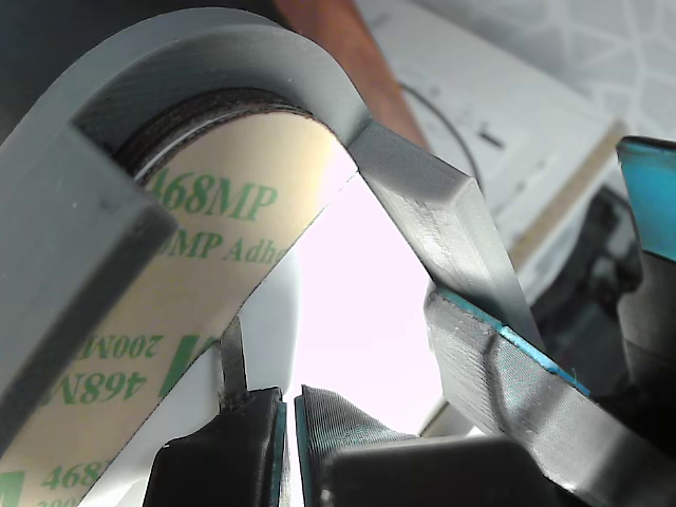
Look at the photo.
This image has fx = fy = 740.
Measure how much further back the point at x=597, y=255 is relative to the point at x=559, y=107. That's about 37.1 centimetres.
Need depth of the point at x=556, y=275 from the camera. Depth: 207.1 centimetres.
Tell me the distance between the point at x=597, y=255 and the point at x=489, y=301. Just about 202.6 centimetres.
Guess how far the point at x=8, y=224 is from the lens. 7.4 centimetres or so.
How far is the point at x=362, y=233 from me, looking through this camera? About 12.5 centimetres.
Taking depth into account, what's the distance between the point at x=556, y=275 and the point at x=8, y=224? My estimate is 209.8 centimetres.
From the camera's point of view, is the point at x=489, y=301 more than 8.3 centimetres away? Yes or no? yes
What is the depth value of the point at x=469, y=334? The depth is 13.5 centimetres.
